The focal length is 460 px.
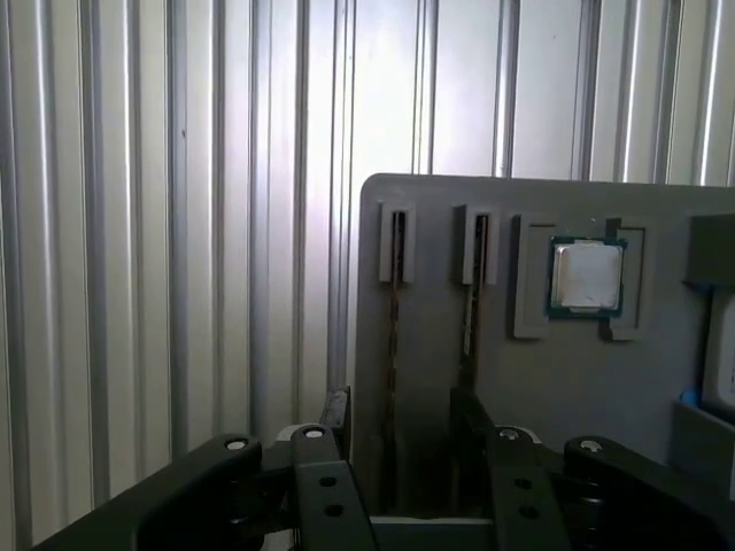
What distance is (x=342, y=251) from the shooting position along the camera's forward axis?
0.221 meters

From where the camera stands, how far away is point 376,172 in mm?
217

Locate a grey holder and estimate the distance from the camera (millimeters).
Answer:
(550, 366), 220 millimeters

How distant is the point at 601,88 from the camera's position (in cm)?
21.7

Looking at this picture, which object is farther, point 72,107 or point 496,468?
point 72,107

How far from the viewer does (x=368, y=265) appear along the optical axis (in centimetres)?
21.2

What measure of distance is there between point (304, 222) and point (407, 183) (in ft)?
0.171

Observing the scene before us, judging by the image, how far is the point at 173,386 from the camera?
22.6 cm

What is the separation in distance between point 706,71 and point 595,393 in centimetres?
16.5

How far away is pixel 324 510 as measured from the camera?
8.1 centimetres

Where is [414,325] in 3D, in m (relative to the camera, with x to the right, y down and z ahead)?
(0.022, 0.021, 0.216)

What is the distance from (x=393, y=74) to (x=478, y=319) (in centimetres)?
12.3

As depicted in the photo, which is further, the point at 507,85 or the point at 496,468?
the point at 507,85

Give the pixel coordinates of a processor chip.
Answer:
(586,276)

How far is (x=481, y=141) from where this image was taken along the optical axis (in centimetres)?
21.7

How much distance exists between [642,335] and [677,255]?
1.71 inches

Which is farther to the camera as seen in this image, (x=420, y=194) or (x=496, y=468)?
(x=420, y=194)

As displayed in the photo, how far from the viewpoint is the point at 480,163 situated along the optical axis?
0.218 metres

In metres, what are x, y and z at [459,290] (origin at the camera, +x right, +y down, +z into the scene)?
(0.043, 0.005, 0.214)
